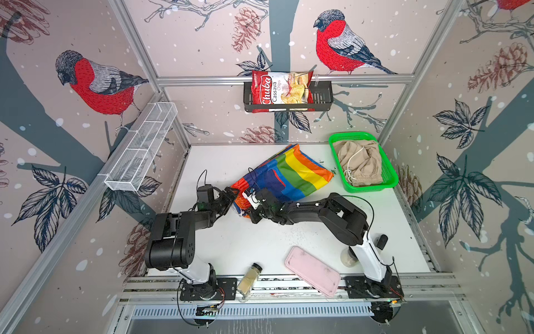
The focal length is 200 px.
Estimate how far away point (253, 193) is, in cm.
85.1
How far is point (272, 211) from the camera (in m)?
0.765
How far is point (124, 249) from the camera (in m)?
0.764
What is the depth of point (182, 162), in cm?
122.7
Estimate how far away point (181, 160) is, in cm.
123.0
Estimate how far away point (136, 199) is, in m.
0.840
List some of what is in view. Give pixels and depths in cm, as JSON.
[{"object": "white wire mesh shelf", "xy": [127, 173], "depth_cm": 71.4}]
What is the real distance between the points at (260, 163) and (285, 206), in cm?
44.6
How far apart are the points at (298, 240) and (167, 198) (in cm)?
71.0
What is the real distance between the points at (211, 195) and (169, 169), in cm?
53.5
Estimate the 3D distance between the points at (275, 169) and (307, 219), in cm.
44.6
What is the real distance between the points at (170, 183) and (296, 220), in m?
0.771
